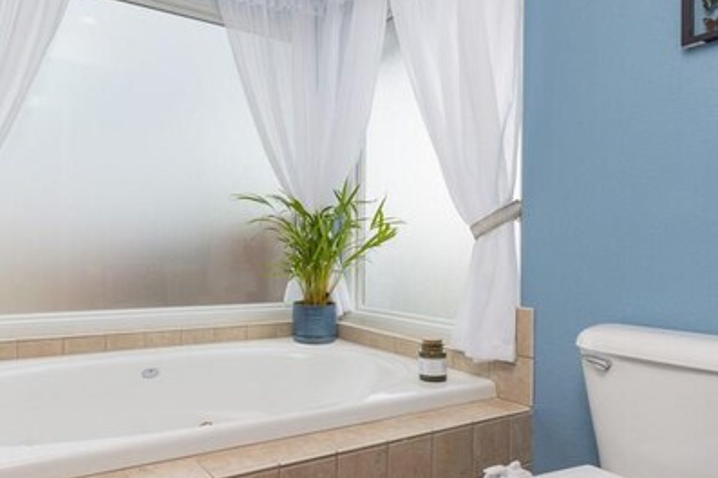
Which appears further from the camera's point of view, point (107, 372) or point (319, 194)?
point (319, 194)

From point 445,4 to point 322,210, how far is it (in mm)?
1026

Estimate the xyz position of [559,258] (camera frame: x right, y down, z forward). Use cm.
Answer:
(64, 7, 183)

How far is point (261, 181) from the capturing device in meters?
2.72

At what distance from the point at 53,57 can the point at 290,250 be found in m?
1.40

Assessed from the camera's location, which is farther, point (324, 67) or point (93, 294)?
point (324, 67)

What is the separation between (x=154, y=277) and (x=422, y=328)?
4.08 ft

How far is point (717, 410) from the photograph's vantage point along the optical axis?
1301 millimetres

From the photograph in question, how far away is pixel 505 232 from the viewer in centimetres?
193

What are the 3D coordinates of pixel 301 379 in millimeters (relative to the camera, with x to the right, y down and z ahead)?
(-271, 635, 2351)

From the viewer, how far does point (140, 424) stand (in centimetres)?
204

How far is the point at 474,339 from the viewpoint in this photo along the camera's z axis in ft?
6.37

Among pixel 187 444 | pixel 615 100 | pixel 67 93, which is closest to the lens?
pixel 187 444

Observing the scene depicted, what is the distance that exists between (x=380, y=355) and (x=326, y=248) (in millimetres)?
556

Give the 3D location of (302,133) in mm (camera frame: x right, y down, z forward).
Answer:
(-295, -527, 2666)

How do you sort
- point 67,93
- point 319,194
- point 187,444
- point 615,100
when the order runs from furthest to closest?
point 319,194, point 67,93, point 615,100, point 187,444

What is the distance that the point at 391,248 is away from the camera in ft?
8.50

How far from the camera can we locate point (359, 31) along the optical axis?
2517mm

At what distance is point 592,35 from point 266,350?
1.70 m

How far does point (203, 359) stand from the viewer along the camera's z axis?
87.2 inches

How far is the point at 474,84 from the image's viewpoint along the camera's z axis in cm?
196

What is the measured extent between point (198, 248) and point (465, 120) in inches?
53.5

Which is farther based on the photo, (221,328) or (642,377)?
(221,328)
